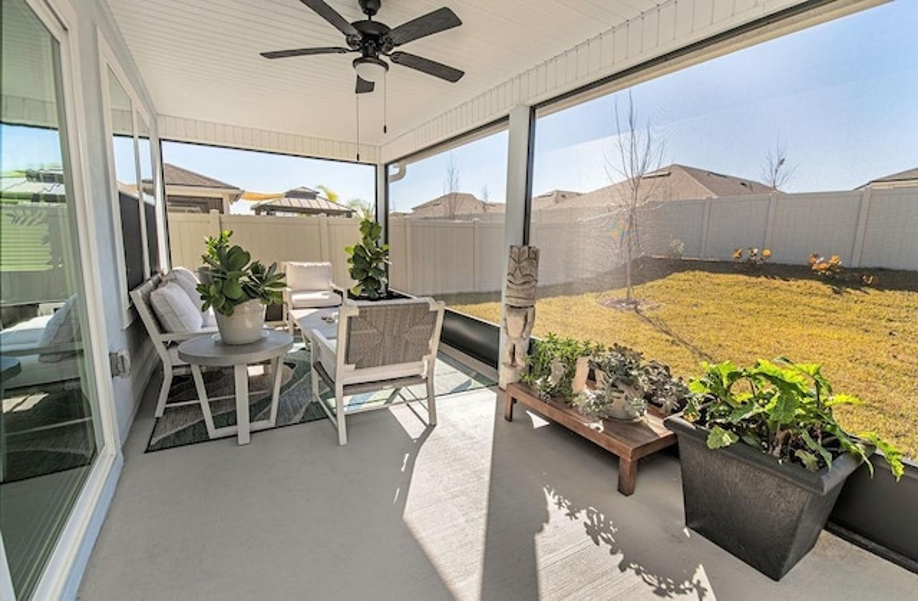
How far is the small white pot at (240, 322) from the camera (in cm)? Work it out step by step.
Edge pixels: (215, 314), (265, 314)
Real span ~ 33.2 cm
Apparent span = 265 - 215 = 50 px
Focal length ~ 410 px
Distance = focal length * real span / apparent span = 410 * 33.2 / 50 = 272.2 cm
